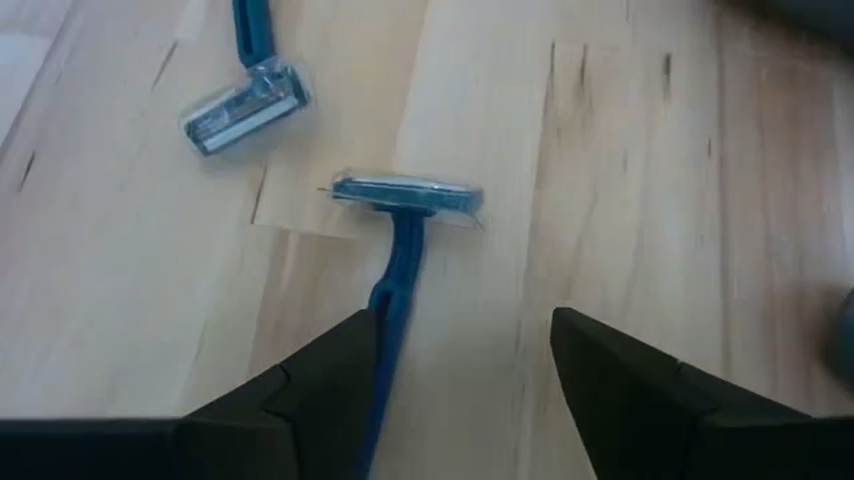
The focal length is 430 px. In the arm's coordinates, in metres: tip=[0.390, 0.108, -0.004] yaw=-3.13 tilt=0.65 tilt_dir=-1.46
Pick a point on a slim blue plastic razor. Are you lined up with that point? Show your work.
Slim blue plastic razor: at (395, 254)
Going straight down, the gripper lands at: (469, 323)
Error right in the picture ≈ -0.021 m
Error up in the picture ≈ 0.019 m
Picture right, in the arm's axes = (cos(yaw), sin(yaw)) = (cos(-3.13), sin(-3.13)) = (-1.000, -0.012)
Picture up, in the arm's axes = (-sin(yaw), cos(yaw)) = (0.012, -1.000)
Move = error right × picture right + error up × picture up = -0.021 × (-1.000, -0.012) + 0.019 × (0.012, -1.000) = (0.021, -0.019) m
Goal = tip + move = (0.390, 0.108) + (0.021, -0.019) = (0.411, 0.089) m
Length of the move = √(0.021² + (-0.019)²) = 0.028 m
Lined up (within 0.02 m)? 0.028 ≥ 0.02, so no
